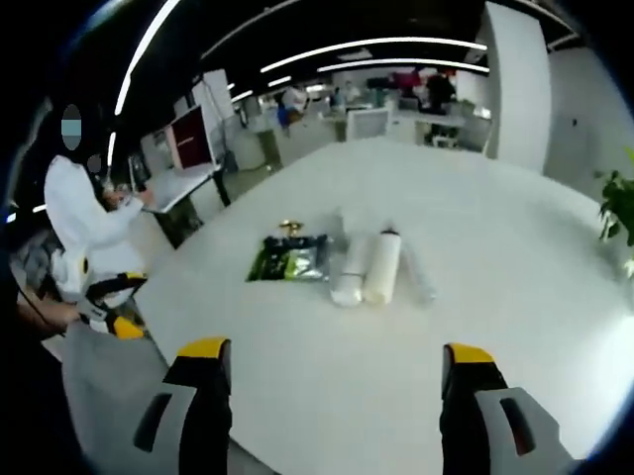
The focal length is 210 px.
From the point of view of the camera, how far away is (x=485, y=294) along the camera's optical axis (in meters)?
0.257

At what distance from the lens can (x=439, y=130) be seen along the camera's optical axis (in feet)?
6.648

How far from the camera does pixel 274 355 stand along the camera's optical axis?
9.82 inches

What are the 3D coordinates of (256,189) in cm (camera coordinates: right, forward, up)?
(-27.1, 71.8, 21.6)

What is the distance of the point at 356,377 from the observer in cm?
21.4

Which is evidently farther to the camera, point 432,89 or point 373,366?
point 432,89

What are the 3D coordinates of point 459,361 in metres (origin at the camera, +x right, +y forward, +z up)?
(0.062, 0.076, -0.054)

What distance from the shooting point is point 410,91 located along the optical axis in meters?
3.371

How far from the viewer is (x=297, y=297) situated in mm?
322

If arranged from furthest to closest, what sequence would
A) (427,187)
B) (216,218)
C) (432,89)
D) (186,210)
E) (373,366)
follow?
(432,89) → (186,210) → (216,218) → (427,187) → (373,366)

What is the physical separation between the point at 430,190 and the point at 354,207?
0.228m

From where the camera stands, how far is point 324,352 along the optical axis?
0.806 ft

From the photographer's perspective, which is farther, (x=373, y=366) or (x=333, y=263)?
(x=333, y=263)

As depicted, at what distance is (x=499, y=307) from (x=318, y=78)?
5.340m

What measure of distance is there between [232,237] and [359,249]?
1.088 ft

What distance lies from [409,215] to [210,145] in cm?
64.0

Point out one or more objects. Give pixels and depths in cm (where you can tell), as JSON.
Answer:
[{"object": "clear slim tube", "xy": [418, 274]}, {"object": "green foil sachet pack", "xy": [287, 261], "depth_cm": 38.3}]

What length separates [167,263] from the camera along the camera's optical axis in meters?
0.459
